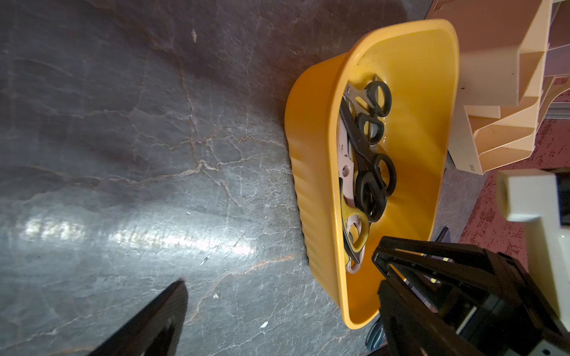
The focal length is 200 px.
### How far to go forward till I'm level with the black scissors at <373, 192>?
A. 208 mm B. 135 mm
B

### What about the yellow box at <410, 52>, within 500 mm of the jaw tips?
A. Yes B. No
A

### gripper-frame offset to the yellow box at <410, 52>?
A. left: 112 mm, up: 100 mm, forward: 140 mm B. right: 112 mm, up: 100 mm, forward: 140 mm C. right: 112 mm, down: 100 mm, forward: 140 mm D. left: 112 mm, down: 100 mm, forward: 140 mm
B

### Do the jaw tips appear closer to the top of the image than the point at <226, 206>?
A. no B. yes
A

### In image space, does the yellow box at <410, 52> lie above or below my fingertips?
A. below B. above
B

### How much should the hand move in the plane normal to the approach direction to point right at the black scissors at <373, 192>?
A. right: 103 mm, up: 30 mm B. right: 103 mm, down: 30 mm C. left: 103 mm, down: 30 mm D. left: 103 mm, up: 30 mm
B

